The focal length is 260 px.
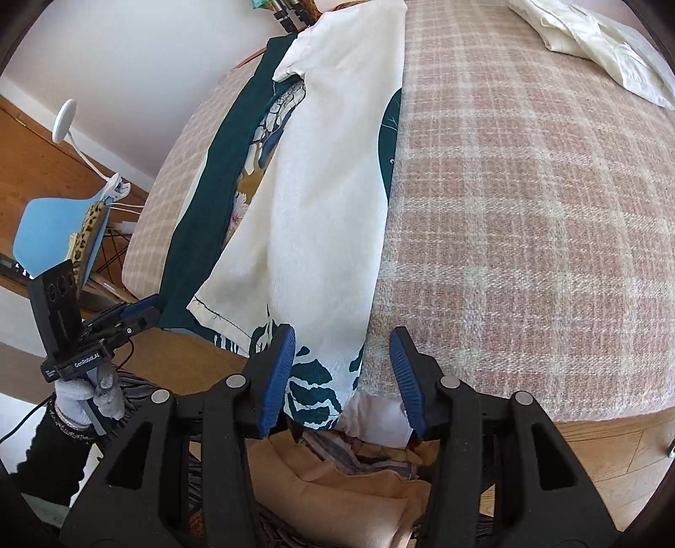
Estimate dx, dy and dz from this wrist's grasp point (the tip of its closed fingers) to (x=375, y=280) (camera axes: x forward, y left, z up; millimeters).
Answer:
(8, -18, 29)

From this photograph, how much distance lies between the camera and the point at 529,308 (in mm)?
98

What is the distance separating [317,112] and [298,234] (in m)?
0.12

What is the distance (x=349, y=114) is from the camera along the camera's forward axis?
18.4cm

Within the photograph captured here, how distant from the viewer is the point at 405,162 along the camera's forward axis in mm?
155

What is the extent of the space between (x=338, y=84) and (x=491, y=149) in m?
0.16

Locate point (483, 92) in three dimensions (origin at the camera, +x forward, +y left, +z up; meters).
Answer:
(0.145, -0.111, 0.134)

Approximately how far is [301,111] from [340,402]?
0.23m

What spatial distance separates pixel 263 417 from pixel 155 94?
1126 mm

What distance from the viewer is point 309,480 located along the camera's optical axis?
275 mm

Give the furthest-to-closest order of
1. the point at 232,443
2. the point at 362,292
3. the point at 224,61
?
the point at 224,61 > the point at 362,292 > the point at 232,443

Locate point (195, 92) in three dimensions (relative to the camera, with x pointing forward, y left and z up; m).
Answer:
(0.652, 0.496, 0.604)

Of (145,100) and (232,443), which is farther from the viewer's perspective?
(145,100)

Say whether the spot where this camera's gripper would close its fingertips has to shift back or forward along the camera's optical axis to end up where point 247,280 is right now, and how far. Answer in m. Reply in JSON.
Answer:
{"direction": "forward", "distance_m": 0.041}

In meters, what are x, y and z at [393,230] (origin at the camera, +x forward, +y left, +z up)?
(0.143, -0.030, 0.020)

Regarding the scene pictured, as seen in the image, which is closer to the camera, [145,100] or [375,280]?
[375,280]

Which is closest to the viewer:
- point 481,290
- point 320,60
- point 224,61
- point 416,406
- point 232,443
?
point 232,443

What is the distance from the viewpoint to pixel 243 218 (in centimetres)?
19.2

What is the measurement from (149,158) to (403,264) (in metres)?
1.62

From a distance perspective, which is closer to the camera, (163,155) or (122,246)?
(122,246)

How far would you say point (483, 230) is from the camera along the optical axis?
0.12 m

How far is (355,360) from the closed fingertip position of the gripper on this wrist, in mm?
14

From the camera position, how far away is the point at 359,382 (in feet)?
0.41

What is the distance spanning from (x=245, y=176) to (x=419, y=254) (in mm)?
177

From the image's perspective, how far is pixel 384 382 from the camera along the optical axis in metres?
0.12

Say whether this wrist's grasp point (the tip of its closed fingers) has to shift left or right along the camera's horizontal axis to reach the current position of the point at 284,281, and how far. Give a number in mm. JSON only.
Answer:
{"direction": "left", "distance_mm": 32}

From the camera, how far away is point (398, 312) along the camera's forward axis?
128 millimetres
